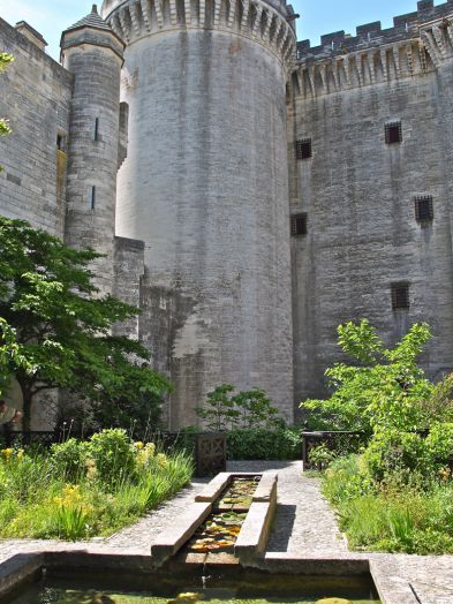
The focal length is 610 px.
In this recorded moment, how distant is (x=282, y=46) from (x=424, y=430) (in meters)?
19.2

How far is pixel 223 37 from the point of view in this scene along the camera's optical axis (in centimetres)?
2268

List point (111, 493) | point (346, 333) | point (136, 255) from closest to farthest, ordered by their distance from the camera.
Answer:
point (111, 493)
point (346, 333)
point (136, 255)

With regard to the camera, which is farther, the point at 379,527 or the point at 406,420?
the point at 406,420

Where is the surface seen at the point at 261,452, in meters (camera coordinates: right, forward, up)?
(0.87, 15.38, -3.79)

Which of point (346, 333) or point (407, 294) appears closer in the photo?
point (346, 333)

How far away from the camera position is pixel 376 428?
27.3ft

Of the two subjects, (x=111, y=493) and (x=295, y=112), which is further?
(x=295, y=112)

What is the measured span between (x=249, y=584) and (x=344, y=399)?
932cm

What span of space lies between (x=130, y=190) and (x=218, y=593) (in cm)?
1879

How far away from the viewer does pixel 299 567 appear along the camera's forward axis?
5.36 metres

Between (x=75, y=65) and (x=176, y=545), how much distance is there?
54.8ft

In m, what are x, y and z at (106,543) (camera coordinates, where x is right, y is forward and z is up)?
(-1.25, 6.40, -2.52)

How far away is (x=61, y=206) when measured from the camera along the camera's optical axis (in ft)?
57.9

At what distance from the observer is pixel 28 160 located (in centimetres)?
1672

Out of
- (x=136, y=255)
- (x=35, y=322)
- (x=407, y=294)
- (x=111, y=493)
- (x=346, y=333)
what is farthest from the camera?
(x=407, y=294)

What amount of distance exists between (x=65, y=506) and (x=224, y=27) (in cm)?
2017

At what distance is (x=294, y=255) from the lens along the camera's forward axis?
25.3 meters

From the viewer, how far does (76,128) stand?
18369mm

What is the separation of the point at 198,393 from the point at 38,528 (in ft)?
43.6

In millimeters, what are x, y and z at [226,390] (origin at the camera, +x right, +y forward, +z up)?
(2, 17299, -2494)

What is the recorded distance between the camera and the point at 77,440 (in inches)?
445

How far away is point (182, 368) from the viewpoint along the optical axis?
20.2m
